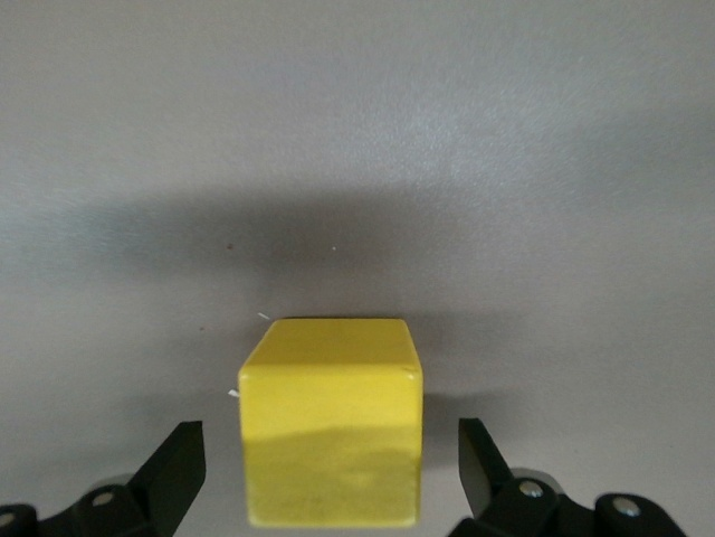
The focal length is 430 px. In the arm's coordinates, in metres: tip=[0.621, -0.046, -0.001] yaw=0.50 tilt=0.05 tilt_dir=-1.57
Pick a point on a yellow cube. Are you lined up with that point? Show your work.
Yellow cube: at (333, 420)
Where the gripper would land: (331, 427)
Error right in the image: about 0.004 m
Error up in the image: about 0.024 m
Image right, in the arm's axes = (cos(yaw), sin(yaw)) = (cos(0.50), sin(0.50)) = (0.878, 0.479)
Image up, in the arm's axes = (-sin(yaw), cos(yaw)) = (-0.479, 0.878)
Move = error right * image right + error up * image up = 0.004 * (0.878, 0.479) + 0.024 * (-0.479, 0.878) = (-0.008, 0.023) m
Target = tip + move = (0.621, -0.046) + (-0.008, 0.023) = (0.613, -0.023) m
Length of the move = sqrt((-0.008)^2 + 0.023^2) = 0.024 m
Lined up (within 0.02 m)? 0.024 >= 0.02, so no
